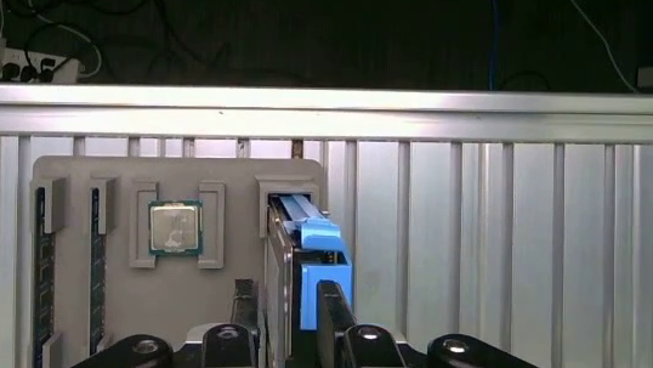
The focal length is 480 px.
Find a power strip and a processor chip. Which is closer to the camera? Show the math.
Power strip: at (6, 63), depth ≈ 115.0 cm
Processor chip: at (174, 221), depth ≈ 33.1 cm
Compare the depths: 33.1 < 115.0
Answer: processor chip
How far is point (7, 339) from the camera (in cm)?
34.5
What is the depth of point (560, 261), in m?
0.361
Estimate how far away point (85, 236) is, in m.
0.340
